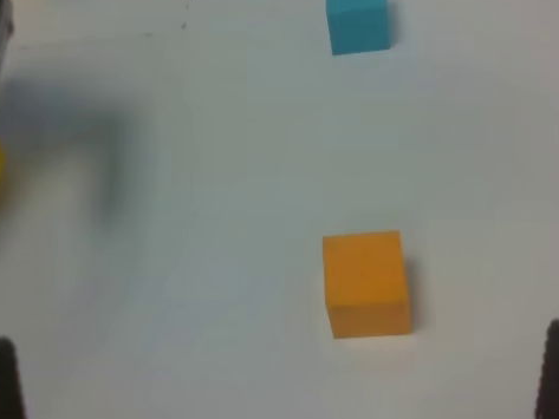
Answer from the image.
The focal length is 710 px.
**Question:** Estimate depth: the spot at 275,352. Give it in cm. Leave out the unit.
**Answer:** 37.9

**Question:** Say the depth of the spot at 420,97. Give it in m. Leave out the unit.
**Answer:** 0.465

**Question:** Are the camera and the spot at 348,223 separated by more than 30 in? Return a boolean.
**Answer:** False

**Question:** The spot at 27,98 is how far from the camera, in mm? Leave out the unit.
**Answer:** 532

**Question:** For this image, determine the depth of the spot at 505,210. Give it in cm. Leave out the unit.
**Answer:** 40.6

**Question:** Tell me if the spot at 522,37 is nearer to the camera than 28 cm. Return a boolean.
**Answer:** False

